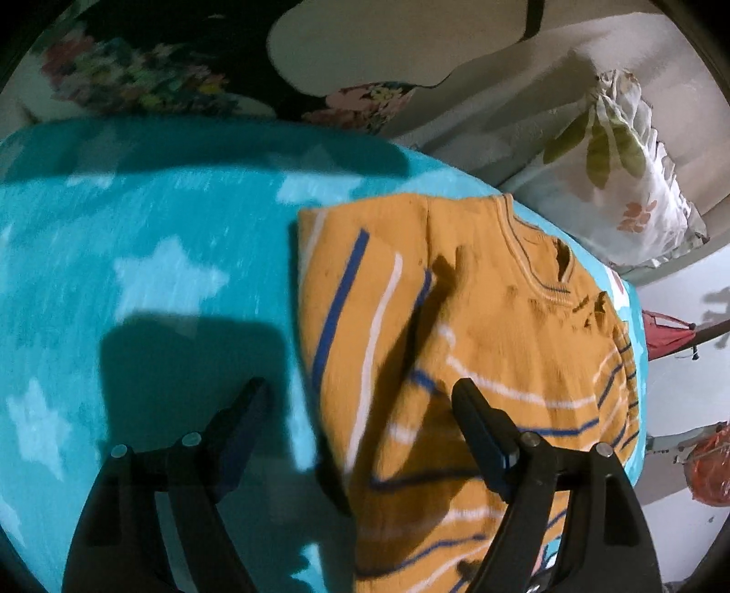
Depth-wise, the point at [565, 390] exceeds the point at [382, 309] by 2.1 cm.
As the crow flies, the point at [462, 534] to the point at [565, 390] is 11.3 cm.
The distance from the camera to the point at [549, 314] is 15.2 cm.
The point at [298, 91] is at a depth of 11.3 cm.
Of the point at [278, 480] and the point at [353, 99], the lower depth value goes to the point at [278, 480].
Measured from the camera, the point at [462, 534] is 8.8 cm away.
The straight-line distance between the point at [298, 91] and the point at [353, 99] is 3.6 cm.
